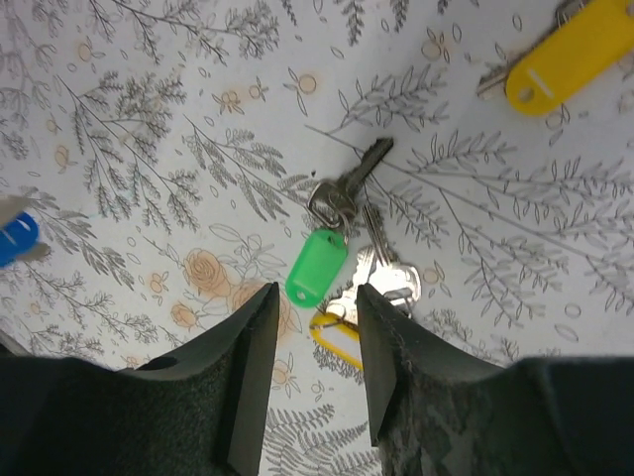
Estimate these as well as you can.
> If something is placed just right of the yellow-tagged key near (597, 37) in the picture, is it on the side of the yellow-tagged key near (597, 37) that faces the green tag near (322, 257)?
No
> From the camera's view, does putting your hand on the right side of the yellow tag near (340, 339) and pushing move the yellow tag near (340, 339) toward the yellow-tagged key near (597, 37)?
No
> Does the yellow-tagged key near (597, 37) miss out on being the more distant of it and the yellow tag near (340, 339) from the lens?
Yes
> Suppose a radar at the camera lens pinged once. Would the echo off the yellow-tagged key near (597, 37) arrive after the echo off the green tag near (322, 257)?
No
